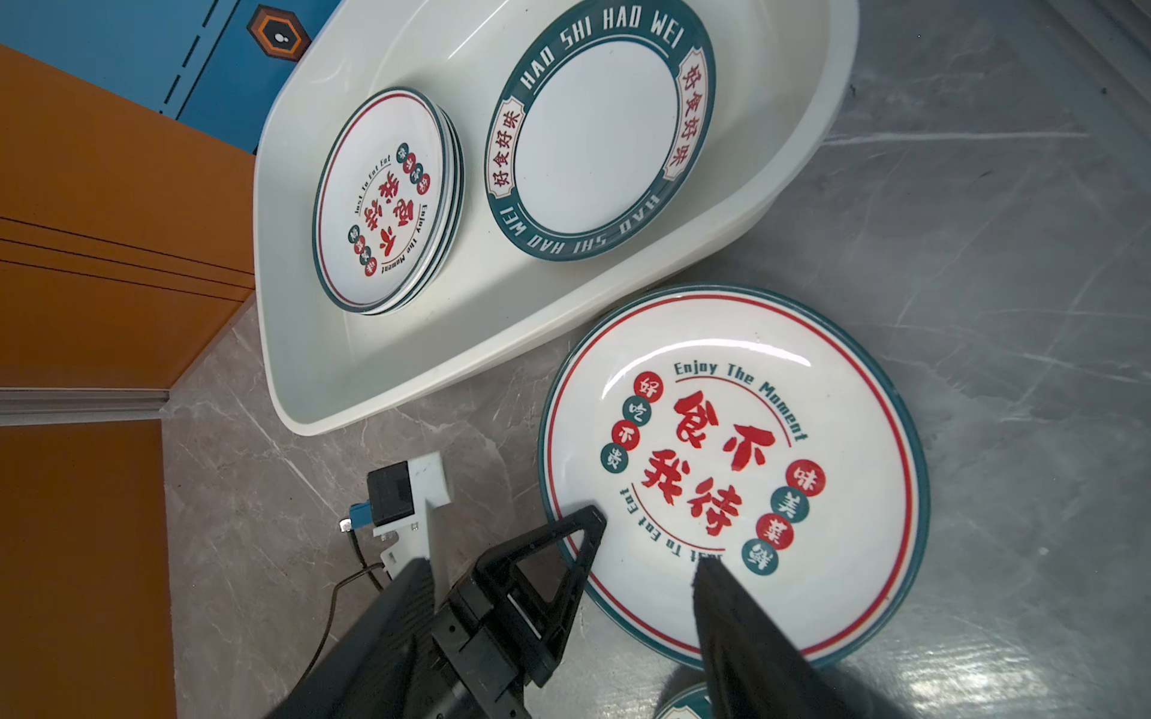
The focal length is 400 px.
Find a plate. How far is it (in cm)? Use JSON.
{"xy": [729, 428], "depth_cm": 24.1}
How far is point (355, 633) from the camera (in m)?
0.07
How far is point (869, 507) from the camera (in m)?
0.19
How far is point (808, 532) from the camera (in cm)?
21.1
